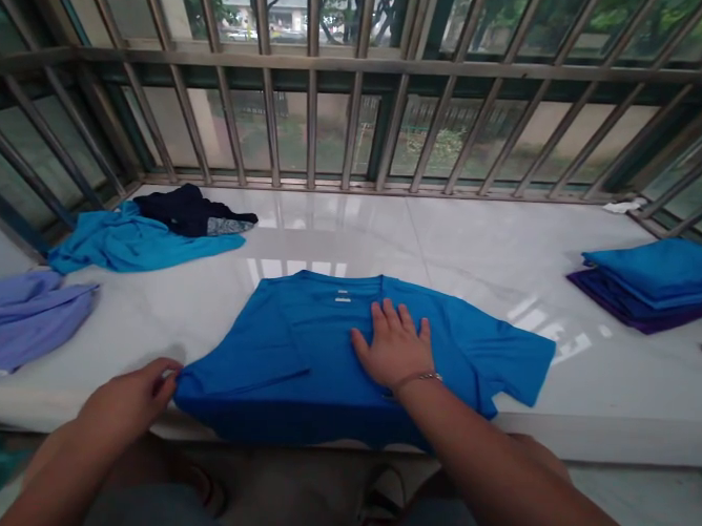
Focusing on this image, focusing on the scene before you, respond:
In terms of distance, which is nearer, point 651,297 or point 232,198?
point 651,297

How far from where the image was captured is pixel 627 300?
0.670 meters

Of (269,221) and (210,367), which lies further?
(269,221)

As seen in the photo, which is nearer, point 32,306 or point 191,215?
point 32,306

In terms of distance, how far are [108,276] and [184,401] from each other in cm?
36.1

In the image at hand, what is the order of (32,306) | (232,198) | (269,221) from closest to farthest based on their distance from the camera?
(32,306)
(232,198)
(269,221)

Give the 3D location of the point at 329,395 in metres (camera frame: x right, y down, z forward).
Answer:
(-0.034, 0.249, 0.519)

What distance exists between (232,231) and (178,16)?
6.062ft

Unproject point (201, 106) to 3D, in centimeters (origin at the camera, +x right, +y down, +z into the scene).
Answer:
(-95.3, -131.5, 183.4)

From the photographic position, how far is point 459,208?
3.219 ft

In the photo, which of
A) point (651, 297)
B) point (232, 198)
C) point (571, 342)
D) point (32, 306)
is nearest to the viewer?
point (32, 306)

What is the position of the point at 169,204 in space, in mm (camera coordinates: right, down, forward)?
(-432, -183, 726)

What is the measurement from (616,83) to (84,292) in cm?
118.7

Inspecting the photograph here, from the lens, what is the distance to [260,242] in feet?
4.003

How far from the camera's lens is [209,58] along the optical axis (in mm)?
572

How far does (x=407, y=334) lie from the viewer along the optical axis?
575 mm

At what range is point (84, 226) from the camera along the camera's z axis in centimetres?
68.9

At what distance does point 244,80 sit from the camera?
66.2cm

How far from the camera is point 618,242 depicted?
100.9 cm

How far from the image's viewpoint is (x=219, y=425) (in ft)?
2.422

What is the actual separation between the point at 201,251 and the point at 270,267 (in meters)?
0.672

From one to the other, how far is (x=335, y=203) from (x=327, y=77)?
46.4 centimetres

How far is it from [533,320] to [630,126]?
3.459 ft
